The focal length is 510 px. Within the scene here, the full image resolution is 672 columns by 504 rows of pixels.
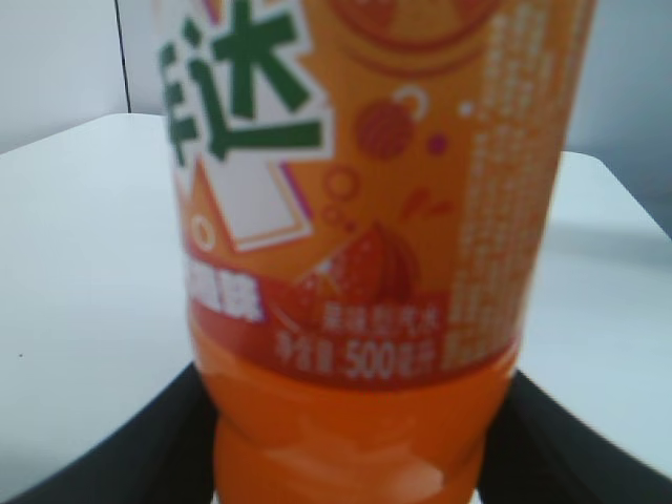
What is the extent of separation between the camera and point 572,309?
27.0cm

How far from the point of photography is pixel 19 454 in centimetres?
17.2

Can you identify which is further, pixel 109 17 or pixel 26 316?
pixel 109 17

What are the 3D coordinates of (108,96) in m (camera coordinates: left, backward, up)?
(0.266, -0.598, 0.163)

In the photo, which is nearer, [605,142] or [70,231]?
[70,231]

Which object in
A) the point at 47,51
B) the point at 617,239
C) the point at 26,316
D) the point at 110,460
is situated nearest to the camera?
the point at 110,460

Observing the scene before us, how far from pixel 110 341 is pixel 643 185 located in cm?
53.3

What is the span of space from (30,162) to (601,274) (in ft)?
1.371

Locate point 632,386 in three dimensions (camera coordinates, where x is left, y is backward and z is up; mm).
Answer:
(-123, -218, -63)

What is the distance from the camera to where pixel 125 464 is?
64 mm

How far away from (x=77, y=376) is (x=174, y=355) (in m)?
0.037

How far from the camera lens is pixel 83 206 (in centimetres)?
34.8

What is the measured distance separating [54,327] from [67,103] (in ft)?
1.284

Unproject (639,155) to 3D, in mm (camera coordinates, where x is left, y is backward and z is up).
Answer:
(-307, -531, 83)

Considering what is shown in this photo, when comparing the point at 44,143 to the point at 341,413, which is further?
the point at 44,143

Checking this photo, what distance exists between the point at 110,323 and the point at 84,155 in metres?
0.248

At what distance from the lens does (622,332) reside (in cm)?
25.5

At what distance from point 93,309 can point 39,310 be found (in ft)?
0.077

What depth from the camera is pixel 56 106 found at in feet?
1.735

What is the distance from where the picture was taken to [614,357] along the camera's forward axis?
0.773 feet

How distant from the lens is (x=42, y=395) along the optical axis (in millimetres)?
196

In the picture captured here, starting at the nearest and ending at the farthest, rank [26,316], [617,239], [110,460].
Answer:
[110,460], [26,316], [617,239]

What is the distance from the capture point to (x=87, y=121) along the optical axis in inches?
22.71
